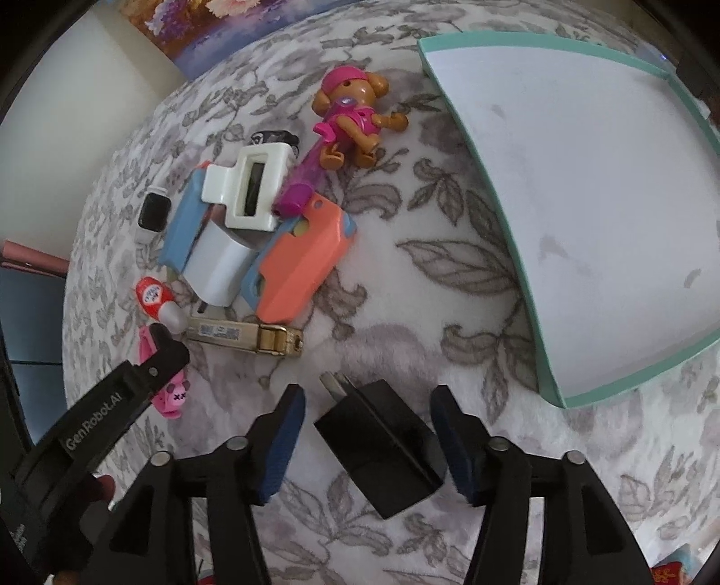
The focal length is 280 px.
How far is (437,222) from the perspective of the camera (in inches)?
5.24

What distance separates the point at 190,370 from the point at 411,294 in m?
0.169

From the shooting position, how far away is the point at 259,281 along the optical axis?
0.474 feet

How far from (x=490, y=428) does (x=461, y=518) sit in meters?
0.055

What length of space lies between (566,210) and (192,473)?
194 mm

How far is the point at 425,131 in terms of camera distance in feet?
0.455

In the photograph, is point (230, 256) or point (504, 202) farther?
point (230, 256)

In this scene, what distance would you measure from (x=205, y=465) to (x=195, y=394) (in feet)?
0.440

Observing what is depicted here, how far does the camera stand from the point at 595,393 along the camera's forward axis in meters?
0.084

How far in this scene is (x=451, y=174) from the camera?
133 mm

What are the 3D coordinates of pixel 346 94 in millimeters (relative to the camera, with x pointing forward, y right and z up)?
(124, -11, 132)

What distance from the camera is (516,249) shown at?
0.093 metres

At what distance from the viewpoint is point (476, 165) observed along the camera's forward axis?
12.9 cm

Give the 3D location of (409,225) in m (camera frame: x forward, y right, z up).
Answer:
(0.137, 0.023, 0.047)

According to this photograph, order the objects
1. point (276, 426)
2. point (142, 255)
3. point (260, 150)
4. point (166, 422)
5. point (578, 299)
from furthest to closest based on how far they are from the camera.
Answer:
point (142, 255) → point (166, 422) → point (260, 150) → point (578, 299) → point (276, 426)

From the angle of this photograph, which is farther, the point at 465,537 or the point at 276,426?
the point at 465,537

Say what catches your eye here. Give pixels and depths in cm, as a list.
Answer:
- black charger (378, 450): 9.1 cm
- pink watch (169, 396): 14.2 cm
- teal tray (491, 189): 10.1 cm

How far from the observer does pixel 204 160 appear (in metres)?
0.200
